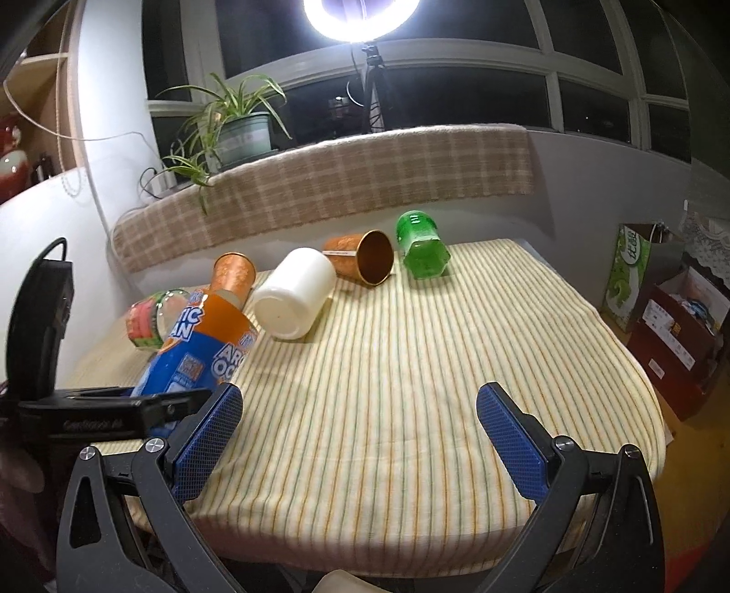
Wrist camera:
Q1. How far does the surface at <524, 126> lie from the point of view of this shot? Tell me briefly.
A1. Around 94.8cm.

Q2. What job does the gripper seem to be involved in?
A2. It seems to be picking up or sorting the containers on the striped cloth.

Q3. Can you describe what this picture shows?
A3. A gripper reaches over a surface covered in striped cloth, with several containers lying or standing on it in front of dark windows and a bright ring light.

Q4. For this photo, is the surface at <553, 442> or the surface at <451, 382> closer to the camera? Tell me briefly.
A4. The surface at <553, 442>, it seems.

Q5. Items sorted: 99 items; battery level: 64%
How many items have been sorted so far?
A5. 99 items

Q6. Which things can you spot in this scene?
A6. A potted plant, a ring light, a green container, a white container, copper-coloured cups, a blue and orange package, a clear bottle and some boxes.

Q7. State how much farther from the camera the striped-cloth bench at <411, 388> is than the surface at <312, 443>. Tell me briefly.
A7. 2.9cm, approximately.

